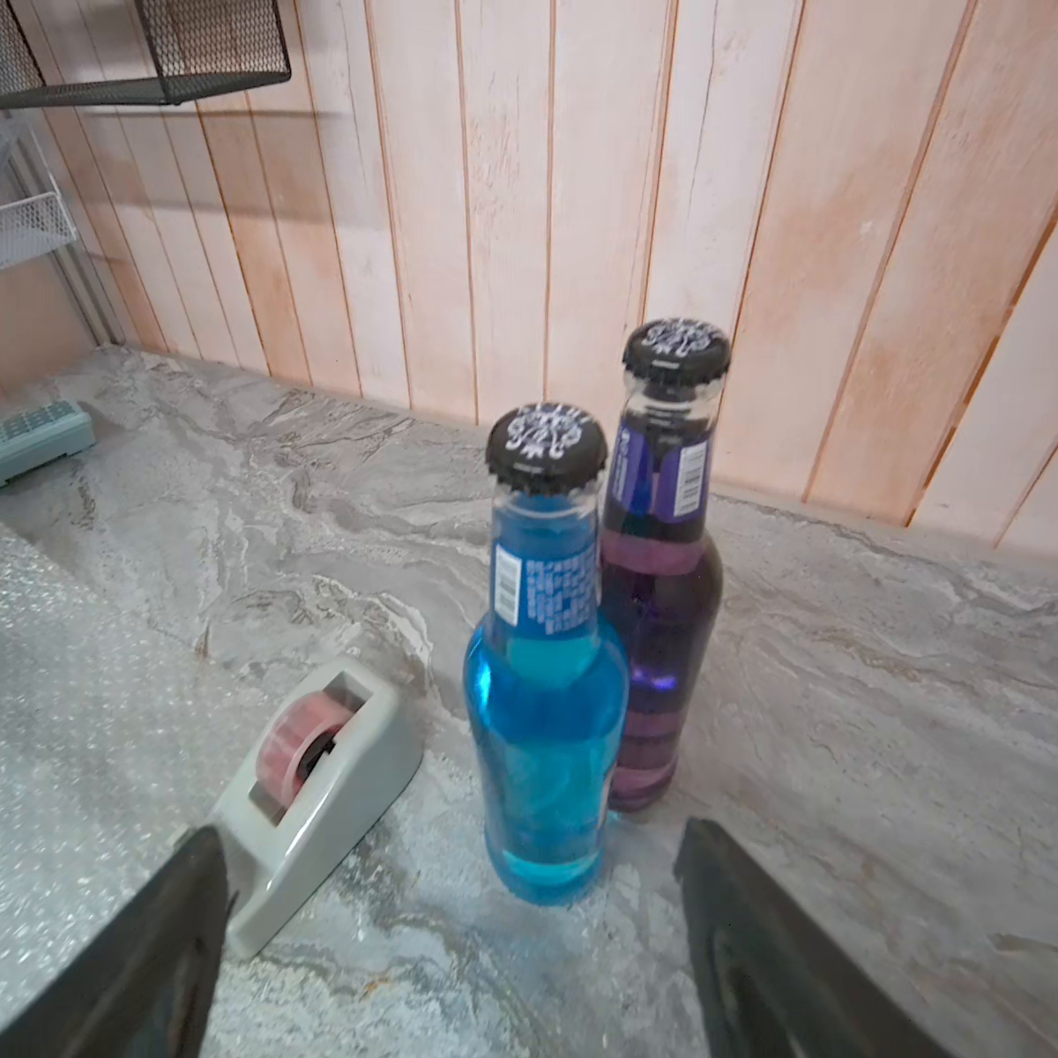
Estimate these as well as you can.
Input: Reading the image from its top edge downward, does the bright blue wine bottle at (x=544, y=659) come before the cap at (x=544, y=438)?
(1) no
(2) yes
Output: 1
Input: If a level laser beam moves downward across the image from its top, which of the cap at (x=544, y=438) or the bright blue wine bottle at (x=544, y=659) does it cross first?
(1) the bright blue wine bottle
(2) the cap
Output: 2
